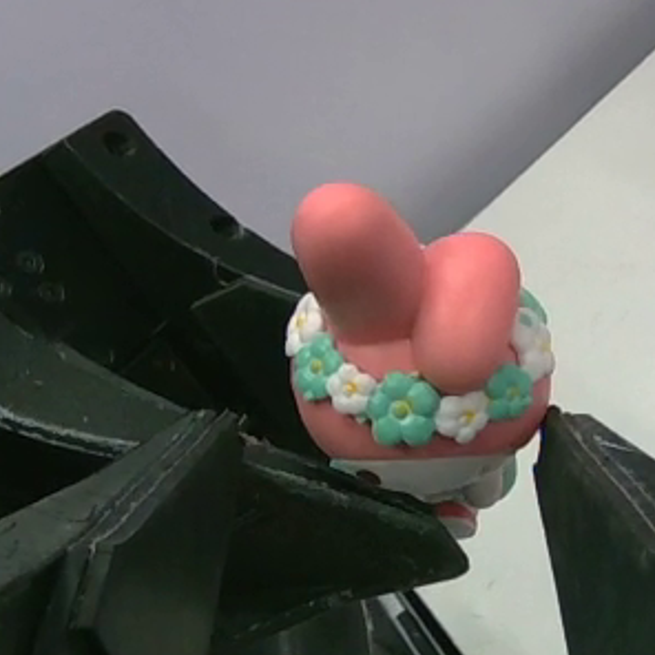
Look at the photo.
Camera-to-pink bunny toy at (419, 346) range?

5.1 inches

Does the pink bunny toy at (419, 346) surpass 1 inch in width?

yes

